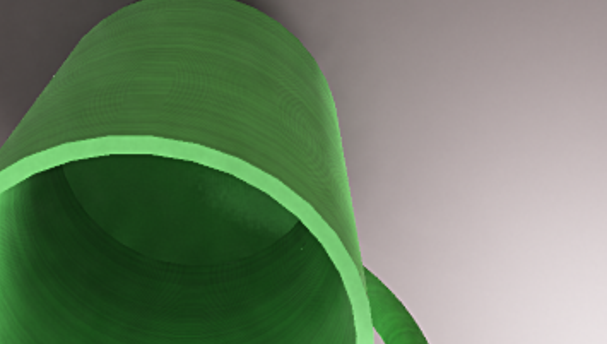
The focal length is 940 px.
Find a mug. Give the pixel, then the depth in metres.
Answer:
[170, 278], 0.265 metres

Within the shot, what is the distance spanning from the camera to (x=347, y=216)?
0.580 ft

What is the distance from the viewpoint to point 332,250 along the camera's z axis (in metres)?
0.157

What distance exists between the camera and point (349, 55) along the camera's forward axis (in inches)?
10.10

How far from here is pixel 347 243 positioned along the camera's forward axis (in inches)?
6.37
